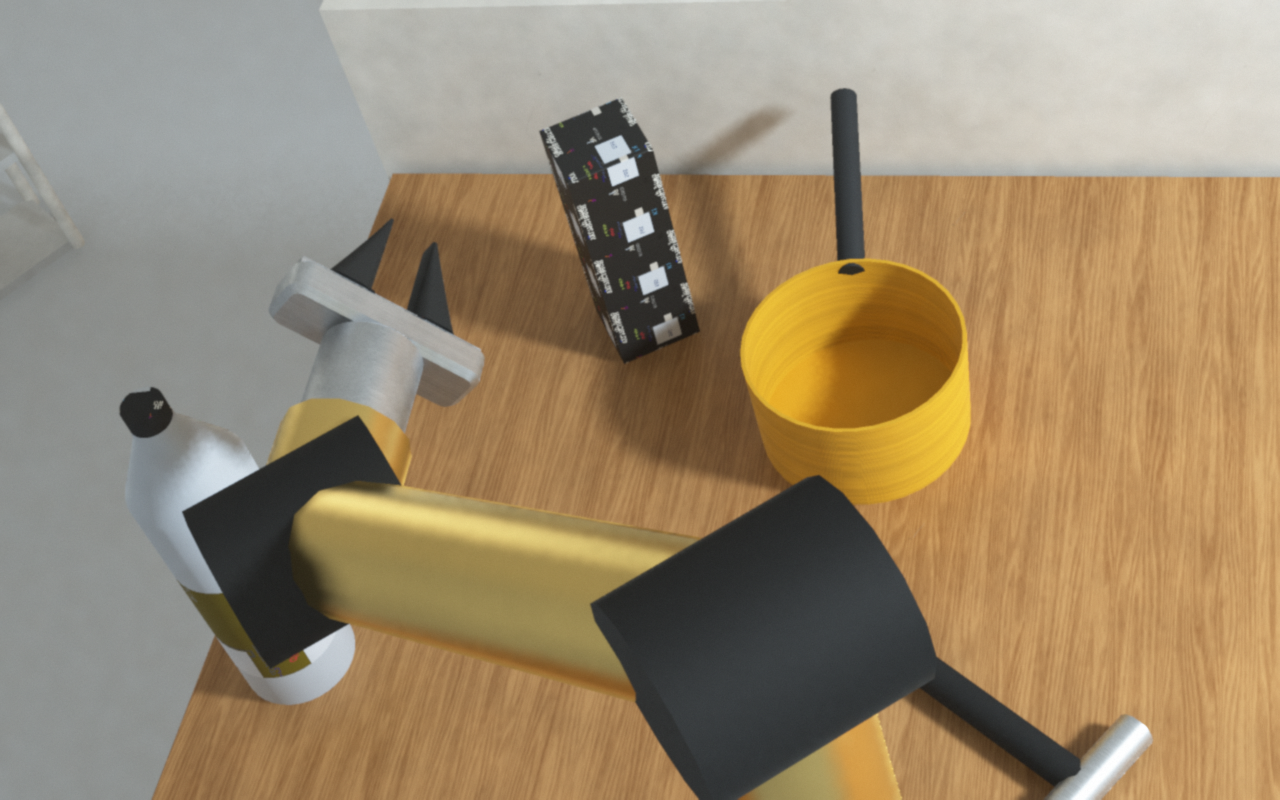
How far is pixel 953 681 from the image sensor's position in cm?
129.6

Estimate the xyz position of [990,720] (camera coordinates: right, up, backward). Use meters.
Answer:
(0.237, -0.217, -1.273)

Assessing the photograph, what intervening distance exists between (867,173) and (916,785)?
60.0cm

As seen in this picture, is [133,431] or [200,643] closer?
[133,431]

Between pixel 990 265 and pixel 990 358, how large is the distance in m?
0.10

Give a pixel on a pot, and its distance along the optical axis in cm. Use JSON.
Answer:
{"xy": [858, 359], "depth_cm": 151.9}

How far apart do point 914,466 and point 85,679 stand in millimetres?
1544

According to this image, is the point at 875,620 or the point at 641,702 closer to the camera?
the point at 875,620

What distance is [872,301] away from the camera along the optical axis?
1494 mm

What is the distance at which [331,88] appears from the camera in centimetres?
326.4

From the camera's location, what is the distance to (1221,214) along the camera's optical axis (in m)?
1.55

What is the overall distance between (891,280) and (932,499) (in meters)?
0.18

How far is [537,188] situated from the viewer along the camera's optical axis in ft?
5.66

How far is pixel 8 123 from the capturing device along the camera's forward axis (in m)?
2.92

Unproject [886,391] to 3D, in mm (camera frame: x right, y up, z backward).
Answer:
(196, 7, -1493)

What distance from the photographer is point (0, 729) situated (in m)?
2.54

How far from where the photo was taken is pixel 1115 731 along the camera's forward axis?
1249 millimetres

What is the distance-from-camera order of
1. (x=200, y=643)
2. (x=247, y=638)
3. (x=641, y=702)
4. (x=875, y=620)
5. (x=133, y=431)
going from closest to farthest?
(x=875, y=620) → (x=641, y=702) → (x=133, y=431) → (x=247, y=638) → (x=200, y=643)
